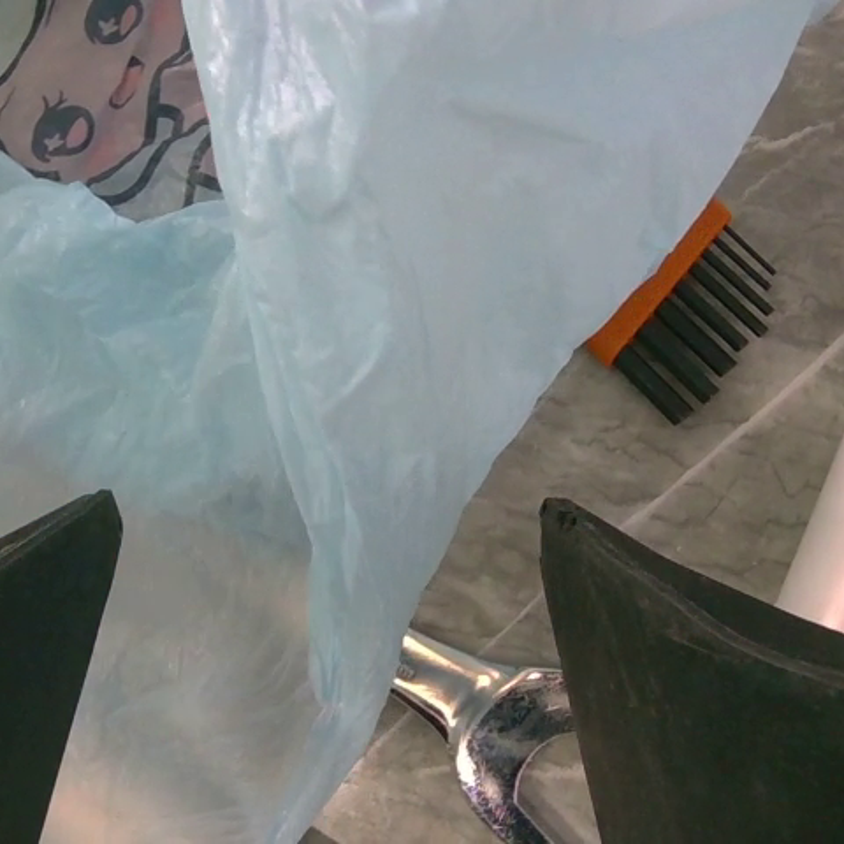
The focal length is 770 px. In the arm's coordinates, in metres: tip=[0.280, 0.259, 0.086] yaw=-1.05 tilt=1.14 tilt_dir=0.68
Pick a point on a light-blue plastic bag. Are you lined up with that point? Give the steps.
Light-blue plastic bag: pixel (122, 317)
Where the gripper would land if lowered straight down: (416, 544)
Error right in the picture: about -0.048 m
Error up in the picture: about 0.046 m
Picture right, in the arm's axes = (cos(yaw), sin(yaw)) = (cos(-1.05), sin(-1.05)) = (0.498, -0.867)
Picture up, in the arm's axes = (-sin(yaw), cos(yaw)) = (0.867, 0.498)
Move = error right * picture right + error up * picture up = -0.048 * (0.498, -0.867) + 0.046 * (0.867, 0.498) = (0.016, 0.065) m
Goal = tip + move = (0.280, 0.259) + (0.016, 0.065) = (0.296, 0.324) m
Length of the move = sqrt(0.016^2 + 0.065^2) = 0.067 m
Lined up (within 0.02 m)? 0.067 >= 0.02, so no
